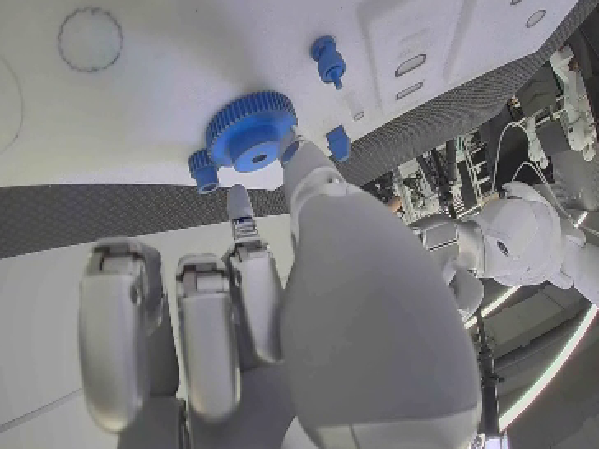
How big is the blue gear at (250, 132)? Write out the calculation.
Real span ≈ 5.8 cm
Endpoints: (206, 147), (295, 118)
Span in the image = √((295 - 206)² + (147 - 118)²) = 94 px
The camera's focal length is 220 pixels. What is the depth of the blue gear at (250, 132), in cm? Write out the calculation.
Distance from the camera = focal length × real span / span in the image = 220 × 5.8 / 94 = 13.6 cm
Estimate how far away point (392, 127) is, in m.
0.276
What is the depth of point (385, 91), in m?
0.155
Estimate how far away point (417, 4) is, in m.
0.080
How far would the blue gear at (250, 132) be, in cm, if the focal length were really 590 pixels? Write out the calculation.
Distance from the camera = focal length × real span / span in the image = 590 × 5.8 / 94 = 36.4 cm
